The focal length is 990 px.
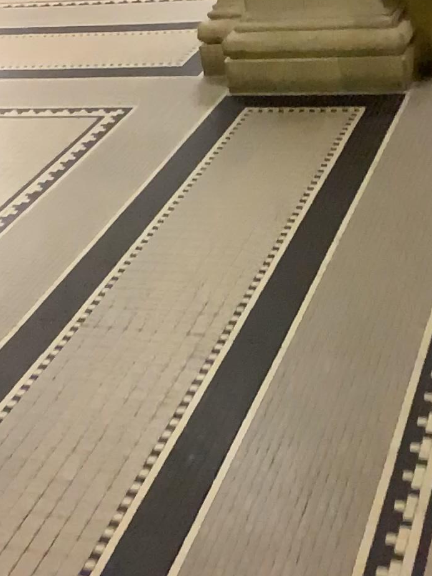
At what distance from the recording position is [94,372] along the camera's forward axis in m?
2.34

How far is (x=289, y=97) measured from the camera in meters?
3.64

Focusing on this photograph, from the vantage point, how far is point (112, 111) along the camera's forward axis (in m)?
3.81

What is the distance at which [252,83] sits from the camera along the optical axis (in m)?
3.71

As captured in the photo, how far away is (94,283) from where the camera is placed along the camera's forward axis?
8.84 feet

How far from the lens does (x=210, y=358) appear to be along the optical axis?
2.31 metres

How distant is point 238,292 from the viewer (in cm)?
254

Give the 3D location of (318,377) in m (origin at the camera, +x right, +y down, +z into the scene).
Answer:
(0.23, 0.20, 2.18)

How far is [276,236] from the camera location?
108 inches

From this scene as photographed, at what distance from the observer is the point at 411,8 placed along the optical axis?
357cm

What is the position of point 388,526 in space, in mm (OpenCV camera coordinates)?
(310, 429, 1787)

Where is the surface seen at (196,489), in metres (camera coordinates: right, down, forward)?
(-0.04, 0.39, 1.95)
